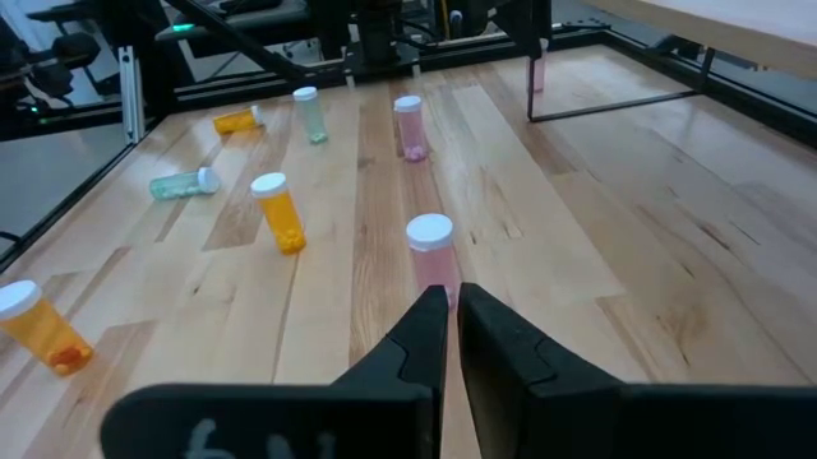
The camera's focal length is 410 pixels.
For it to be horizontally centred in the picture, the cap @ (268, 185) would have to travel to the right.
Since the cap @ (268, 185) won't move, the pink bottle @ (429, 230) must go to the left in the image to meet it.
